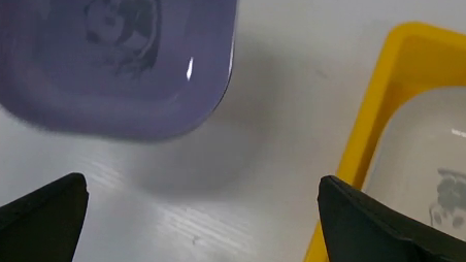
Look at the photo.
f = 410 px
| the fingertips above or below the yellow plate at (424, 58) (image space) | below |
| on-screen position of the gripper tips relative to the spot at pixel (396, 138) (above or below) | below |
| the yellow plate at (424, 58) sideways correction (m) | right 0.158 |
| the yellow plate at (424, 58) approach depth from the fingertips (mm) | 152 |
